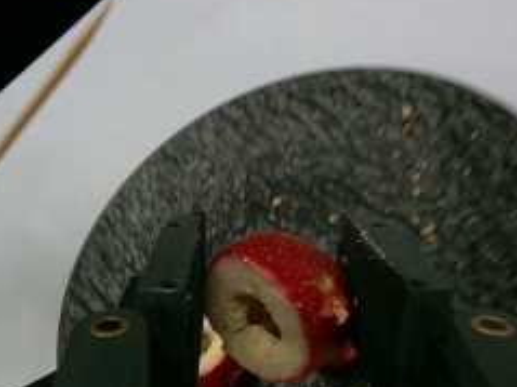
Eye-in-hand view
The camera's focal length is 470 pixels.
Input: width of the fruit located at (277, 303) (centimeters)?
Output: 3.1
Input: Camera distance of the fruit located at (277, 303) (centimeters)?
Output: 9.2
